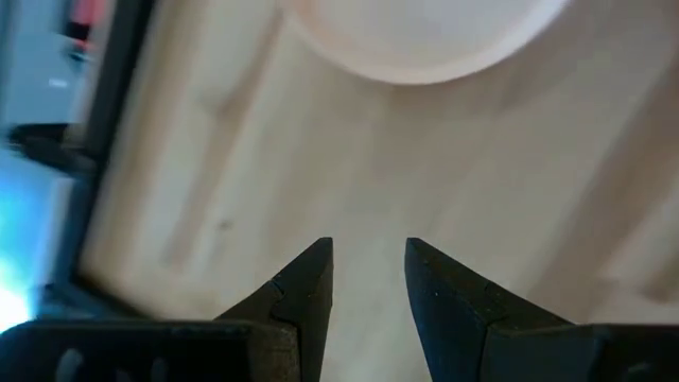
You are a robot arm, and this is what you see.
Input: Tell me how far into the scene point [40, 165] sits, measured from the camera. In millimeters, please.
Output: About 265 mm.
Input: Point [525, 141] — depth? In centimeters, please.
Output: About 21.8 cm.
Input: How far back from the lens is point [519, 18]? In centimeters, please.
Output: About 20.1 cm.
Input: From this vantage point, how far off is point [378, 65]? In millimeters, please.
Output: About 228 mm.
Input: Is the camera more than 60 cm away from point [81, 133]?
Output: No.
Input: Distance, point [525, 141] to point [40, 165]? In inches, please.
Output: About 14.0 in.
